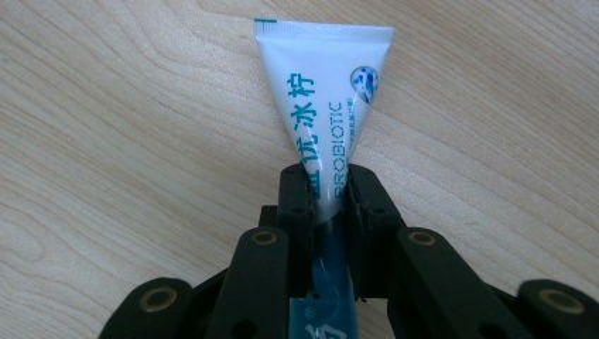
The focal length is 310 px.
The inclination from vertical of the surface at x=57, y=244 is 90°.
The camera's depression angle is 90°.
